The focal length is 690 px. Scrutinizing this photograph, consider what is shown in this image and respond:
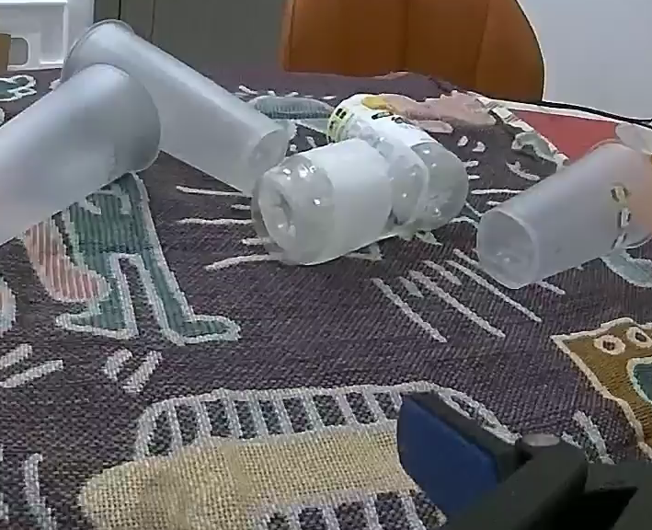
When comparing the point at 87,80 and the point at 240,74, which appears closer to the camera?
the point at 87,80

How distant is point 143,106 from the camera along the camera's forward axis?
418 millimetres

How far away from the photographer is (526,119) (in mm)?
794

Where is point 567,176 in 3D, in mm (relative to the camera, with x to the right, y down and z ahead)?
(173, -60, 461)

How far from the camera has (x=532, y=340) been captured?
0.397 m

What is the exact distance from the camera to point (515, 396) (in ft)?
1.157

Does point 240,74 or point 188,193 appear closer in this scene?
point 188,193

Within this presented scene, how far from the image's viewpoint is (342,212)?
1.296 feet

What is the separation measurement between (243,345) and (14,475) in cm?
13.7

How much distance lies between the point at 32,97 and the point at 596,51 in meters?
1.084

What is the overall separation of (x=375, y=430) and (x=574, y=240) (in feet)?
0.690

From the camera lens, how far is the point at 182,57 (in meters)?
1.806

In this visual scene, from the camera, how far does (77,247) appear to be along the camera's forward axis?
38.3cm

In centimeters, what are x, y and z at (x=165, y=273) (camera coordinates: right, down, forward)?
(-9.1, 0.5, 38.0)

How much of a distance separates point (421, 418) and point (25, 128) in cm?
31.8

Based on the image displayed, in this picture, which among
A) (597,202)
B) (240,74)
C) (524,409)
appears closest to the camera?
(524,409)

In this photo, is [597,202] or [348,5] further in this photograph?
[348,5]

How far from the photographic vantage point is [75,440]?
267 millimetres

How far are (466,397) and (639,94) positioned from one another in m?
1.022

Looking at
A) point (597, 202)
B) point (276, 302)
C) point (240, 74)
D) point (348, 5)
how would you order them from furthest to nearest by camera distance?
point (348, 5) > point (240, 74) > point (597, 202) > point (276, 302)

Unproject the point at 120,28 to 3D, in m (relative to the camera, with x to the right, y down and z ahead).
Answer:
(-0.158, -0.188, 0.502)

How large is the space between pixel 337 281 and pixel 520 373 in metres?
0.122

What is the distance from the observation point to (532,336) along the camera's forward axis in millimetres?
402
